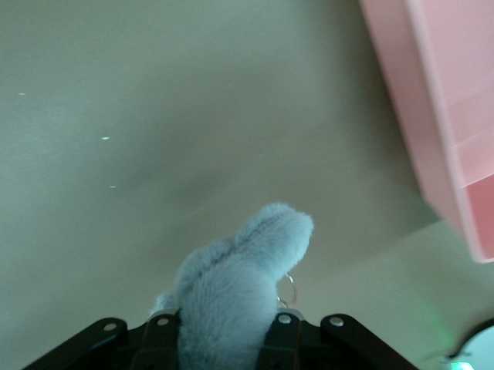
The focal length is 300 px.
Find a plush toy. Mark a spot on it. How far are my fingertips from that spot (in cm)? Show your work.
Where the fingertips would meet: pixel (229, 294), depth ≈ 16.4 cm
Plush toy: pixel (225, 296), depth ≈ 12.3 cm
Ahead = object depth - fingertip depth = 12.3 - 16.4 = -4.1 cm
Right of the fingertips ≈ 0.1 cm
Down from the fingertips ≈ -1.4 cm
Distance = sqrt(ahead^2 + right^2 + down^2) = sqrt((-4.1)^2 + 0.1^2 + (-1.4)^2) = 4.3 cm
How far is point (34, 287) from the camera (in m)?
0.404
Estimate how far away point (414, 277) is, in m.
0.426
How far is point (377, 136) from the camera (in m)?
0.326
